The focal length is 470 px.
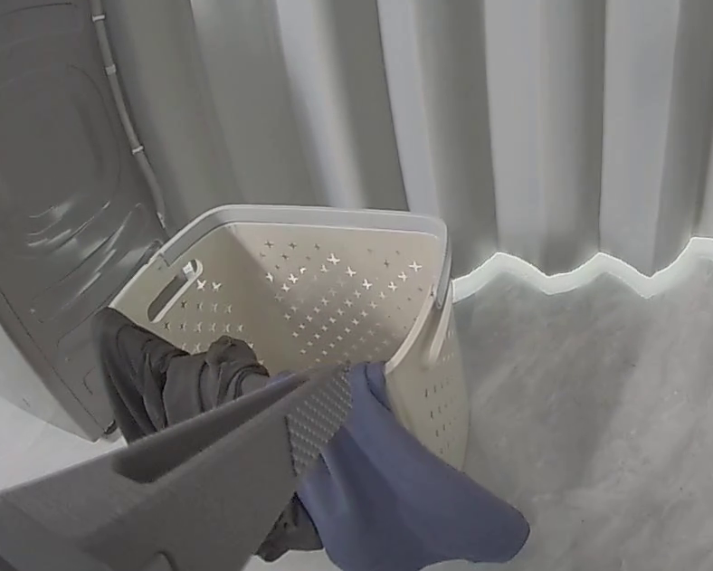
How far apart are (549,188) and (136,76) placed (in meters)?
0.837

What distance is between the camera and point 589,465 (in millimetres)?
628

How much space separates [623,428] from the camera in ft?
2.119

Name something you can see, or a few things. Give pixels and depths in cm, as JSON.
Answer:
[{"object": "cream laundry basket", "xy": [302, 220], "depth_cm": 67.1}, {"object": "black garment", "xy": [166, 379], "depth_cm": 51.7}, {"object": "dark blue garment", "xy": [404, 515], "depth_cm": 49.4}]

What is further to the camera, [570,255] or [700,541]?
[570,255]

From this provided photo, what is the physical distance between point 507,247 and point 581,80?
39.9cm

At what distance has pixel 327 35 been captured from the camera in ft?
2.439

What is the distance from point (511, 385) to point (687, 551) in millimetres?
369

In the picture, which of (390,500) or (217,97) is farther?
(217,97)

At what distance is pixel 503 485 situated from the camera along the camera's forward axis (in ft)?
2.158

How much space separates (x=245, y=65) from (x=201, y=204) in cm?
35.0

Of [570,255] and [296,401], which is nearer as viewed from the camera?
[296,401]

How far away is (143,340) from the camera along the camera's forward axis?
1.746ft

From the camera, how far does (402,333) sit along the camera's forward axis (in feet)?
2.388

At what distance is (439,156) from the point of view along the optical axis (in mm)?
817

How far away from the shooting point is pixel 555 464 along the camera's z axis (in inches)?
25.58

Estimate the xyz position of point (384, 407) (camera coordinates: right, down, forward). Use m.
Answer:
(0.019, 0.102, 0.417)

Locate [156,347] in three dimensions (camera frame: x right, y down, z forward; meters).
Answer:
(-0.210, 0.070, 0.531)
